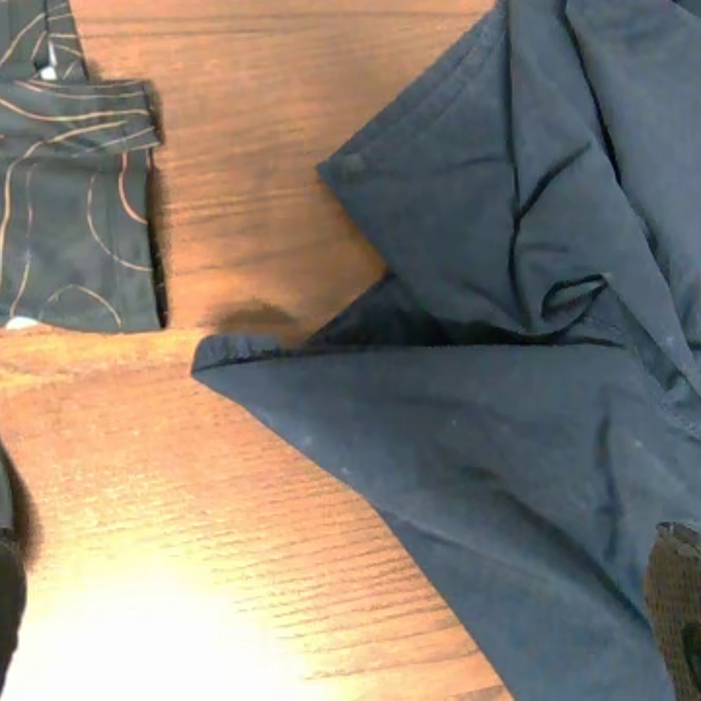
[request] How far must the arm move sideways so the gripper is aligned with the cloth near x=643, y=349? I need it in inches. Roughly is fine. Return JSON. Positive means right.
[reply] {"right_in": 6}
[request] If the end effector travels 14 in straight along where it's pointed, does it stop short of the cloth near x=643, y=349? Return JSON.
[reply] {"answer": false}
